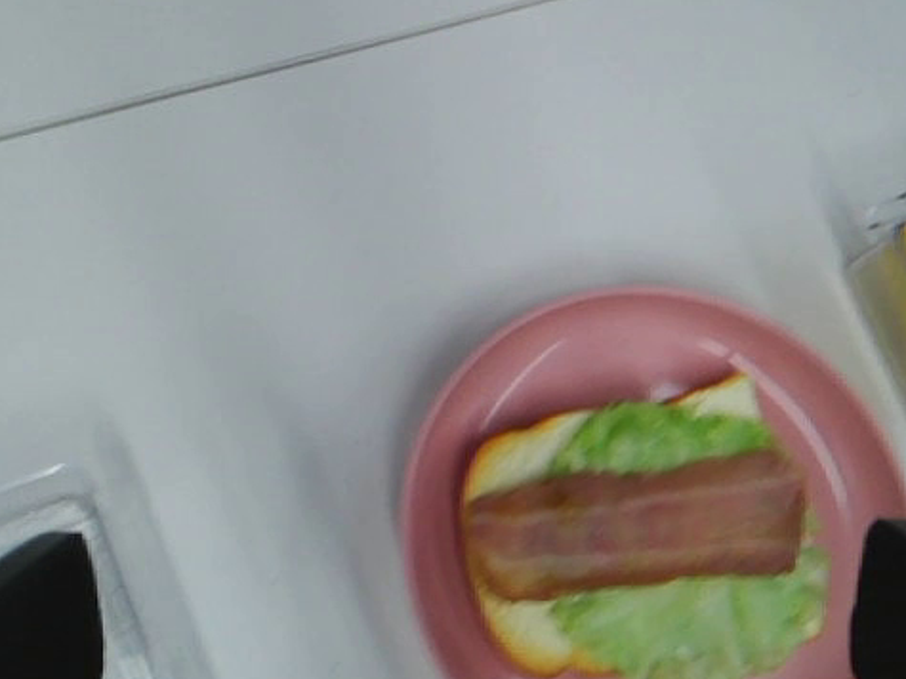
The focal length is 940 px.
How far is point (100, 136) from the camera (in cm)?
38.9
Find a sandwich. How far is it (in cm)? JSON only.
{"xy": [639, 550], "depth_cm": 36.0}
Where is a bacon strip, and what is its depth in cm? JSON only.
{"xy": [546, 538], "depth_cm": 35.4}
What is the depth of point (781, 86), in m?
0.448
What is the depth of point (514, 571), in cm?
35.4
